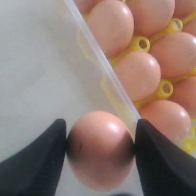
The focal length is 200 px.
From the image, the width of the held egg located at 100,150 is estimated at 4 centimeters.
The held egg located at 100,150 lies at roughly 11 centimeters from the camera.
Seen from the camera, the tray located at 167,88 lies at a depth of 20 centimeters.
